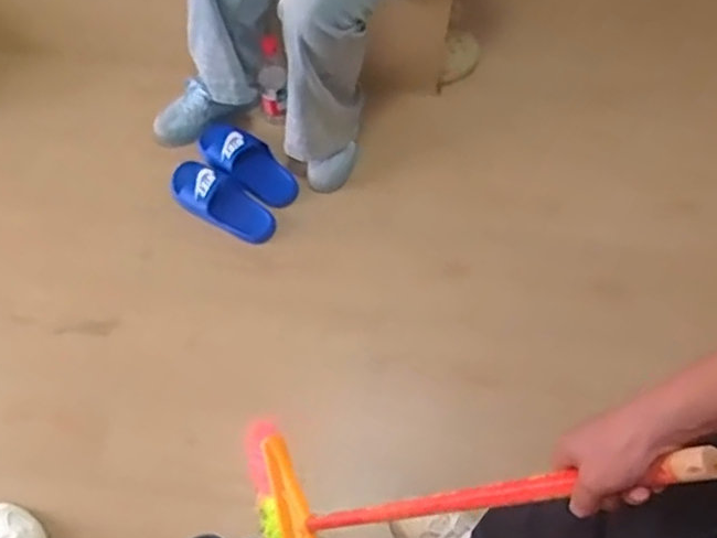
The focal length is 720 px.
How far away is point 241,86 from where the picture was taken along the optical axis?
1684mm

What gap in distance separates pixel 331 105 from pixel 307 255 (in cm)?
35.6

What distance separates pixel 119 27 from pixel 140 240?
612mm

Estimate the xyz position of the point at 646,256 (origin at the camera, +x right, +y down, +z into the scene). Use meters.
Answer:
(0.765, -0.032, 1.950)

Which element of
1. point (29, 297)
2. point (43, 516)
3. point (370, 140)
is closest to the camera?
point (43, 516)

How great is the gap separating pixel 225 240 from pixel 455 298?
58.2 centimetres

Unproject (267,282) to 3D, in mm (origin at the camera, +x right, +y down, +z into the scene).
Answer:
(-212, 33, 1658)

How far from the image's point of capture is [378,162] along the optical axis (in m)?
1.849

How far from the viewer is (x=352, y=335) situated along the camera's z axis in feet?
5.283

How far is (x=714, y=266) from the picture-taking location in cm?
193.5

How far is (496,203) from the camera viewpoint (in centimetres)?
192.9

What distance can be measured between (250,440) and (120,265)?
559 millimetres

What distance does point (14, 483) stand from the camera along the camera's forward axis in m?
1.459

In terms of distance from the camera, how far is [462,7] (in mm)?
1842

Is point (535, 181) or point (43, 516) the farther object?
point (535, 181)

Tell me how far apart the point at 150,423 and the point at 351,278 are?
56.6 centimetres

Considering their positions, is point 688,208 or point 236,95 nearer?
point 236,95

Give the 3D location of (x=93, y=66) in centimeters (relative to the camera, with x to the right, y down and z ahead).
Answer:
(-72.9, -55.5, 196.2)

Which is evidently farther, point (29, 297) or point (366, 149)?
point (366, 149)

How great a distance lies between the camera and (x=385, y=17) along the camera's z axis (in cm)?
177.0

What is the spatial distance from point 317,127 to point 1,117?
3.184ft

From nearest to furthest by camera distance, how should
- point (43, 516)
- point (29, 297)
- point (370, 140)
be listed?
point (43, 516), point (29, 297), point (370, 140)

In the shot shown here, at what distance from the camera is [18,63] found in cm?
195.9
